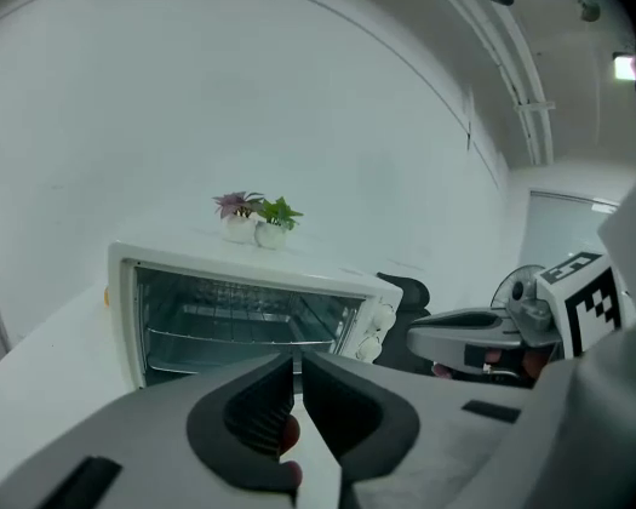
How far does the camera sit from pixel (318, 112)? 59.3 cm
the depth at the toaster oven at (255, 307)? 46.7 cm
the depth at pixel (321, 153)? 62.7 cm
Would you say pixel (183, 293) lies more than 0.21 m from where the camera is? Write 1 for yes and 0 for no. 1
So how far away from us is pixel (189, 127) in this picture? 41.9 cm
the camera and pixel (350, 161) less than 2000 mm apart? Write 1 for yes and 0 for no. 1
